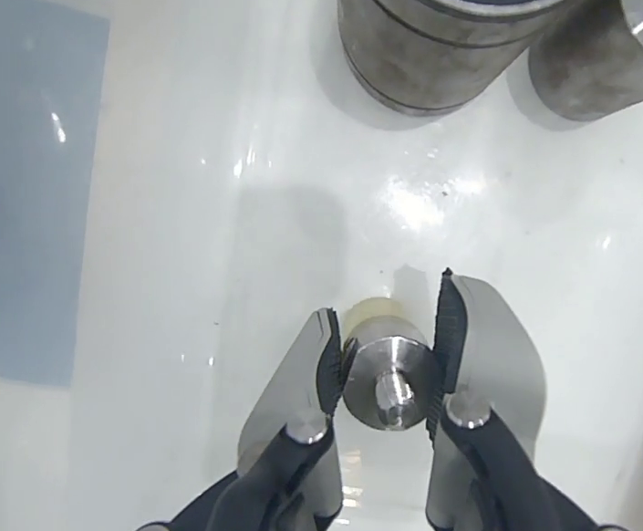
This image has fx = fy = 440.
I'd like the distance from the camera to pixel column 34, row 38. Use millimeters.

about 152 millimeters

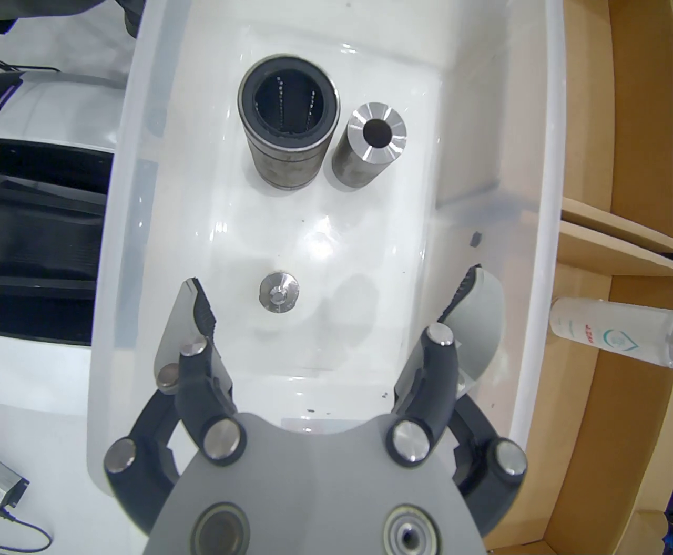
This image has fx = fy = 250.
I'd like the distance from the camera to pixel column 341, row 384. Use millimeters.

about 206 millimeters

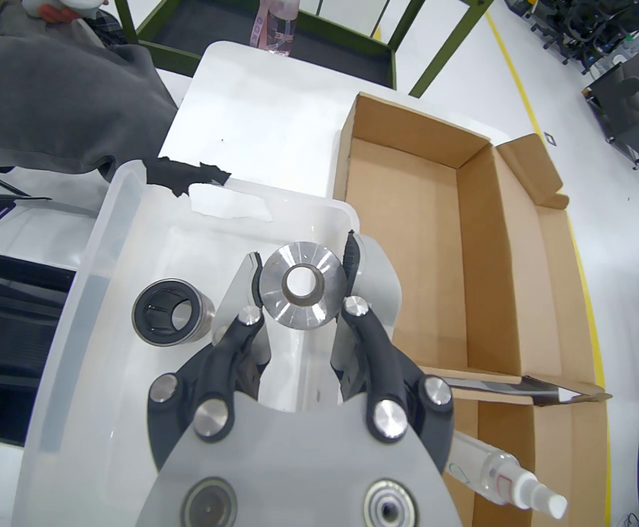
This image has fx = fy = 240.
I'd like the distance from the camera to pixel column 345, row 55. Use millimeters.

about 709 millimeters

